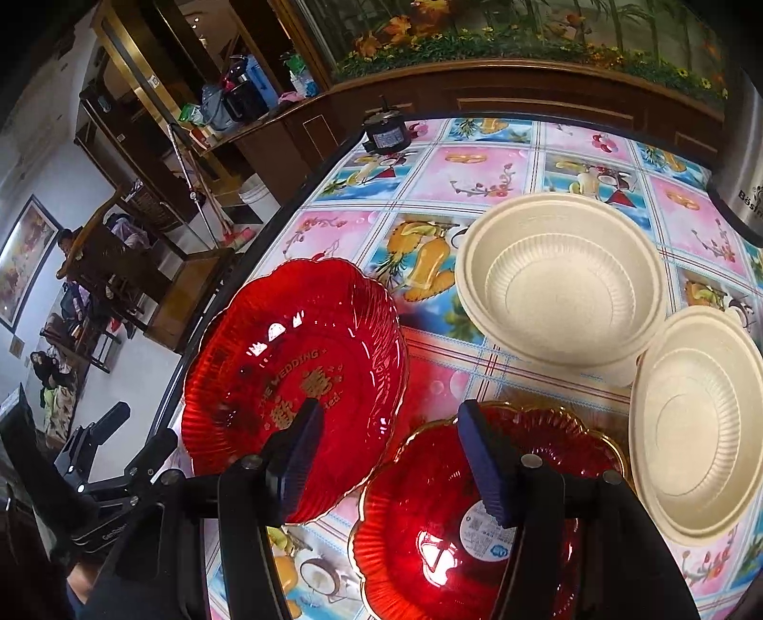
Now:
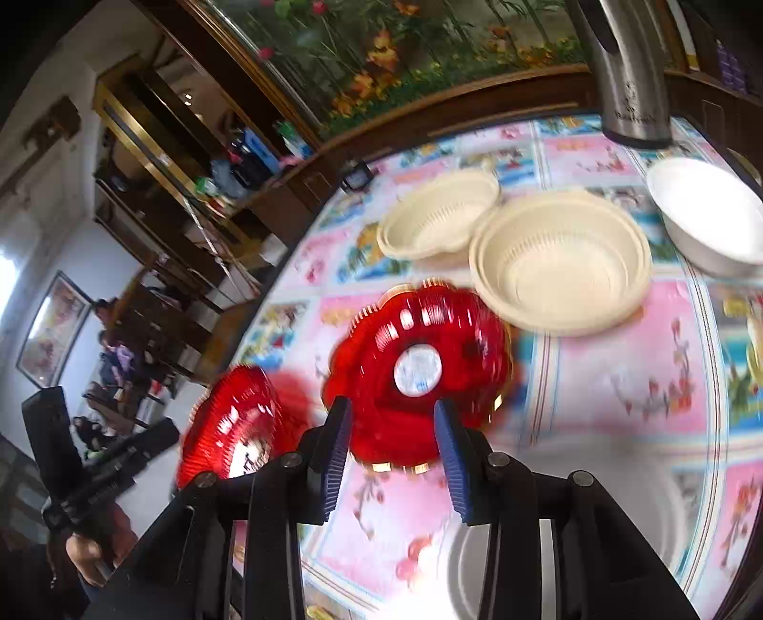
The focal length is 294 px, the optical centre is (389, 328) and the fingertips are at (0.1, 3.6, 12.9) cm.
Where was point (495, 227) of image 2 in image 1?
[663, 339]
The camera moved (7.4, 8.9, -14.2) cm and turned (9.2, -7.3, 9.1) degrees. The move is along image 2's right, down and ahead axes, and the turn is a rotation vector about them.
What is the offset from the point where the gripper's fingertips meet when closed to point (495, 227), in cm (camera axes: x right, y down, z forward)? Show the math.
Match in image 1: (663, 339)
Lens distortion: too large to triangulate
Depth ≈ 23.3 cm
Right of the camera ≈ 9.2 cm
Down from the camera ≈ -8.7 cm
Offset = (right, down, depth) − fingertips = (9.2, -8.7, 23.3) − (0.1, 3.6, 12.9) = (9.1, -12.3, 10.4) cm
If I closed now, would that point be between the fingertips? no
